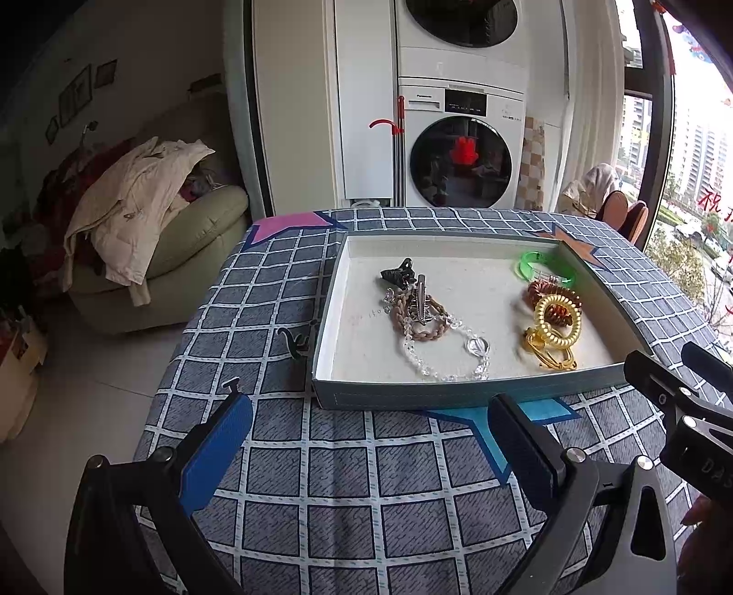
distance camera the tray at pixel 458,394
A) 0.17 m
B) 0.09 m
A
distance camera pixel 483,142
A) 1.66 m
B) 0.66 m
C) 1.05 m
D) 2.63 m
C
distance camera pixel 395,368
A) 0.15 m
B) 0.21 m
B
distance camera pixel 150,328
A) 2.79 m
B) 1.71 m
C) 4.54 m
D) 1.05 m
D
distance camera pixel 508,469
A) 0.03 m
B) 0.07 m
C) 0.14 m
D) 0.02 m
C
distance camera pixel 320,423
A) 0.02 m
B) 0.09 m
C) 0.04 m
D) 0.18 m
D
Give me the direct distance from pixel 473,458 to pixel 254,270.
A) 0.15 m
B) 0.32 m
B
